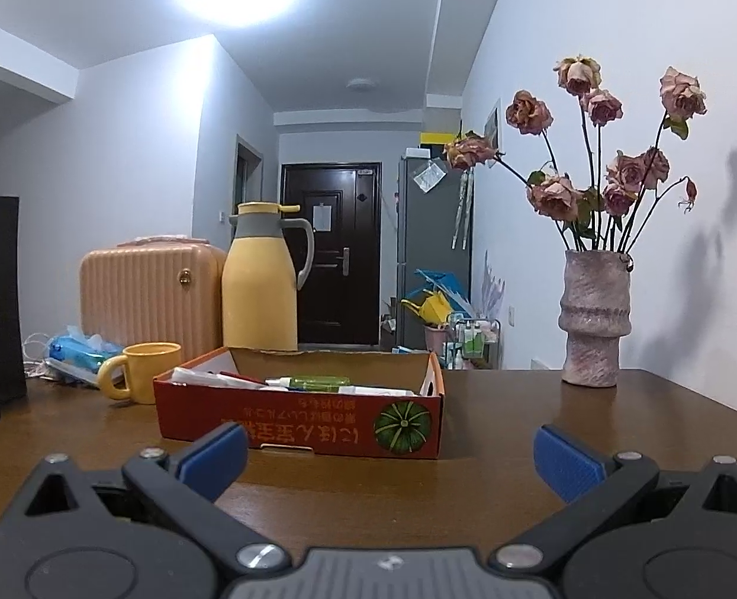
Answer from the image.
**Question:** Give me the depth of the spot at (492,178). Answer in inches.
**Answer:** I'd say 100 in.

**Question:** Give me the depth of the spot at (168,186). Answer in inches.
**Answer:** I'd say 114 in.

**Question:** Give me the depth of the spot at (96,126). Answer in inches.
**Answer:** I'd say 114 in.

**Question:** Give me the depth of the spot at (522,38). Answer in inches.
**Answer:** I'd say 68 in.

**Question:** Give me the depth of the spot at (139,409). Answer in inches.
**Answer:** I'd say 22 in.

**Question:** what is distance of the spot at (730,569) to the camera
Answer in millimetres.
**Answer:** It's roughly 37 mm from the lens.

